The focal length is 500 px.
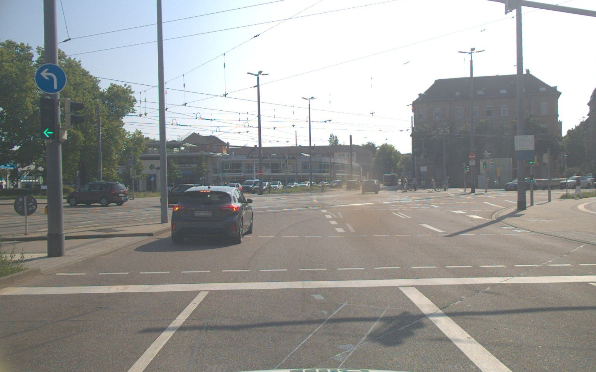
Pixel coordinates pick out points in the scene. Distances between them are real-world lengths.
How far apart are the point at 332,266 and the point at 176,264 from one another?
297cm

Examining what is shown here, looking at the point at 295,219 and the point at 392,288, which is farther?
the point at 295,219

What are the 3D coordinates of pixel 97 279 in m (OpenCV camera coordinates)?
(-3.35, 1.50, 8.17)

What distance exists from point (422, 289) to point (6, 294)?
5.85 metres

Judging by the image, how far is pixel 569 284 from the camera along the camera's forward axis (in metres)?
7.85

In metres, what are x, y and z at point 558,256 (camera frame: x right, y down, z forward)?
(5.50, 1.50, 10.77)

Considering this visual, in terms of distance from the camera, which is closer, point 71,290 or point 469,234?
point 71,290

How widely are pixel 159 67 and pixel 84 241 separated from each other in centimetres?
689

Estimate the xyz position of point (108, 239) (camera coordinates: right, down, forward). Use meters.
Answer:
(-5.29, 1.47, 13.68)

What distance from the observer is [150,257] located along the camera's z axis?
10461 mm

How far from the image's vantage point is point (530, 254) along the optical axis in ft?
36.1

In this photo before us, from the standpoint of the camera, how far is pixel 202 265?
375 inches

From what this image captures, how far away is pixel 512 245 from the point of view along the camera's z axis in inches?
500

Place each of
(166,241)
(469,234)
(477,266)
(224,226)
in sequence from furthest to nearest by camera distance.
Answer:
(469,234)
(166,241)
(224,226)
(477,266)

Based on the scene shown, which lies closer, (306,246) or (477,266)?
(477,266)

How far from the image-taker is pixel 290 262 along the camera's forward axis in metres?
10.1

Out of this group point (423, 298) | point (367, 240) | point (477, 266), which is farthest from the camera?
point (367, 240)

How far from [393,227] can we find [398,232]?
1.73 meters

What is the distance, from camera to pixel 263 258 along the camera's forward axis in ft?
33.8

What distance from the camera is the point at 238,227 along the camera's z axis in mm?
12184

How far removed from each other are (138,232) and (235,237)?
3.93 metres

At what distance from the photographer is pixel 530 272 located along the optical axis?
8842mm

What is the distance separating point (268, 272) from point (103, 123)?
70037 millimetres
